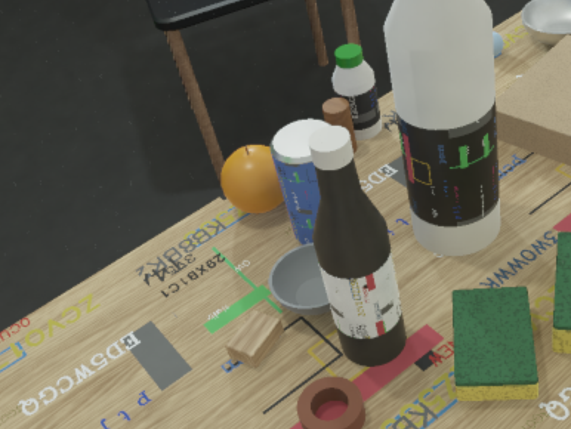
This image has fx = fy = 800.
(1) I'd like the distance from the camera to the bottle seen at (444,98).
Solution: 0.651m.
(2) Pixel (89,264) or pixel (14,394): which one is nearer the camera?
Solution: Pixel (14,394), I think.
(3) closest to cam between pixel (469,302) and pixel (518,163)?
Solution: I'd say pixel (469,302).
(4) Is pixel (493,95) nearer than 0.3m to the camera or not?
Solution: no
